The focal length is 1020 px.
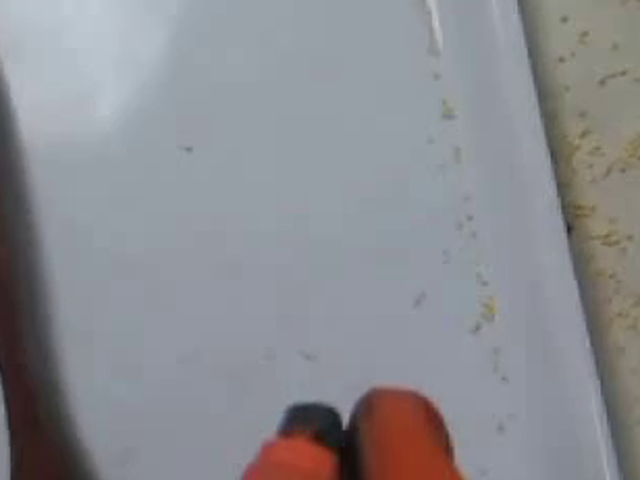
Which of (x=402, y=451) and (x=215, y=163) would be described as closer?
(x=402, y=451)

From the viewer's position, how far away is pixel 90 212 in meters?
0.25

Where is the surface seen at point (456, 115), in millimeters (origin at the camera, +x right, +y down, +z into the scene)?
(32, -29, 236)

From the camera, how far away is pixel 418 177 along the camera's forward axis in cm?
23.8

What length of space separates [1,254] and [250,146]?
0.06 meters

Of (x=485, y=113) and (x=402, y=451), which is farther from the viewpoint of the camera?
(x=485, y=113)

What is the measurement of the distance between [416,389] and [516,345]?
0.03 metres

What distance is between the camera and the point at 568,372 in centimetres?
23.2

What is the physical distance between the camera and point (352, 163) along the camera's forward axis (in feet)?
0.79

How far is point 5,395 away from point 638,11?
17.2cm

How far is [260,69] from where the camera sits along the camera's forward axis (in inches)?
9.47

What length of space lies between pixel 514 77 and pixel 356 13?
4.0 centimetres

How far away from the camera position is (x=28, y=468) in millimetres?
245

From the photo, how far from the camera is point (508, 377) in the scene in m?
0.24

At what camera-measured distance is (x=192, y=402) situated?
0.24 metres

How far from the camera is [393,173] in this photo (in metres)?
0.24

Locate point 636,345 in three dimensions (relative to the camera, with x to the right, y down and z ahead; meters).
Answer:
(0.073, 0.024, 0.236)

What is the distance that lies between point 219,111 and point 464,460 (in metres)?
0.10

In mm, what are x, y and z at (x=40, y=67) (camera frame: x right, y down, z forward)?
(-67, -41, 245)

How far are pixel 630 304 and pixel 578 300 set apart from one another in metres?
0.01

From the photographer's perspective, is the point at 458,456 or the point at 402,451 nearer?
the point at 402,451
